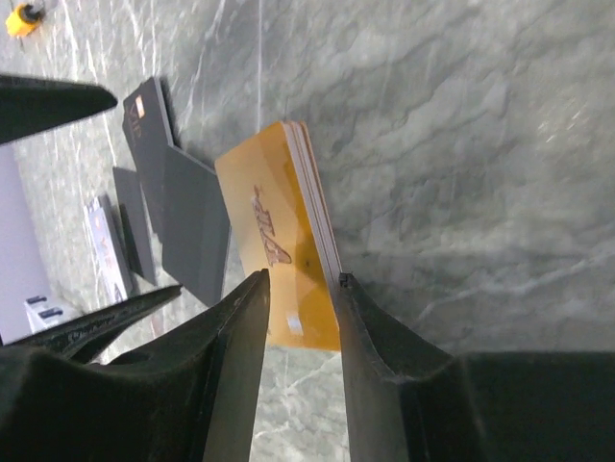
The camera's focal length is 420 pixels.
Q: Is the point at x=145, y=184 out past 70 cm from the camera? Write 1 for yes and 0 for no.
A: 0
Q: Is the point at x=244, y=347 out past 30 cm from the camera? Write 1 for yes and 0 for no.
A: 0
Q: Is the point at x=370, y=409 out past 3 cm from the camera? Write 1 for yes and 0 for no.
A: 1
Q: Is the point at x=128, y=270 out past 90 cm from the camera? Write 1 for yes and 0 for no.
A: 0
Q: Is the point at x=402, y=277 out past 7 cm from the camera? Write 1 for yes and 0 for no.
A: 1
